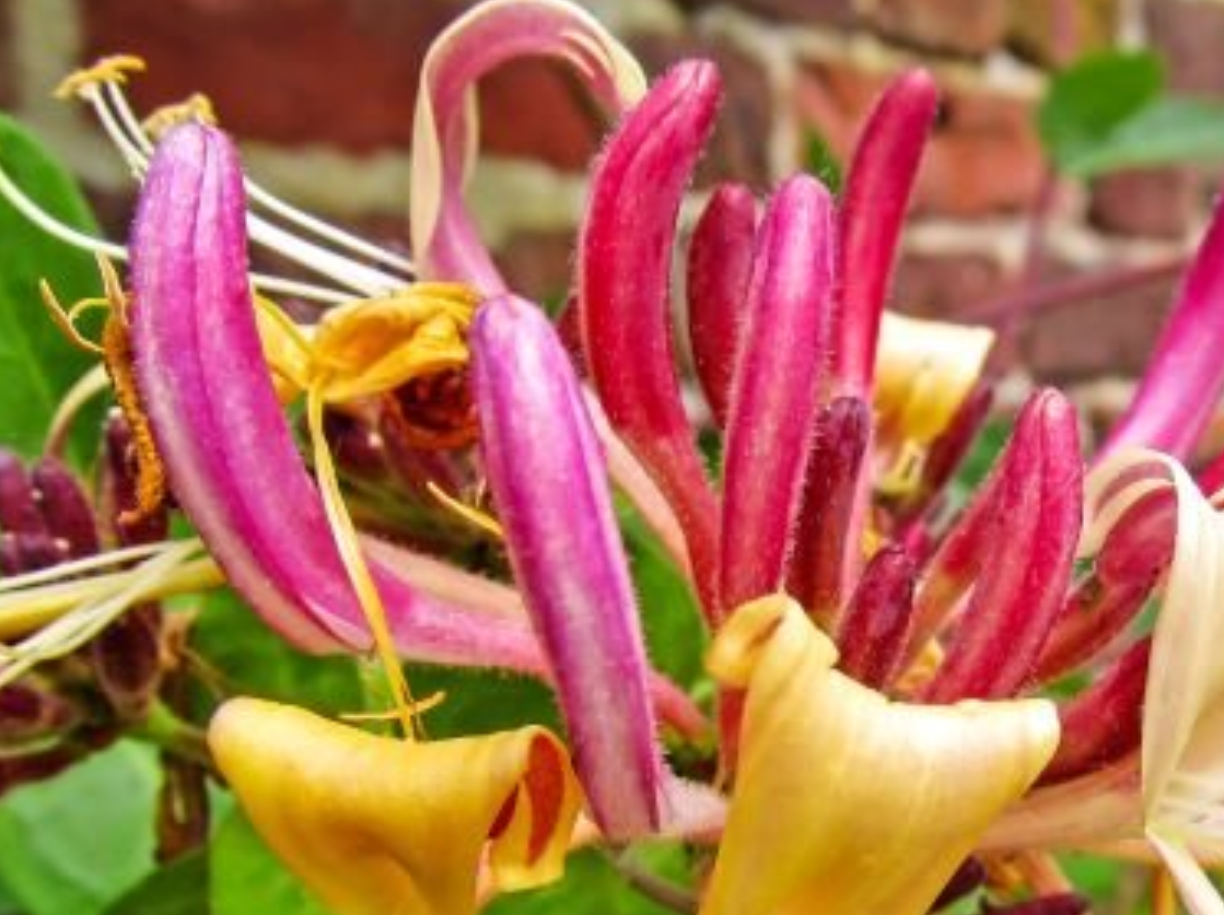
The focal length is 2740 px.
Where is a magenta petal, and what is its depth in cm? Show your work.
Location: (257, 437)
Opposite edges: (146, 175), (428, 660)
Size in the image = √((428 − 146)² + (660 − 175)²) = 561 px
Actual size ≈ 2.7 cm
Depth = focal length × actual size / size in the image = 2740 × 2.7 / 561 = 13.2 cm
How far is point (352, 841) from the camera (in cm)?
13.0
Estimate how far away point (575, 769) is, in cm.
13.2
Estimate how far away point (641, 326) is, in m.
0.15
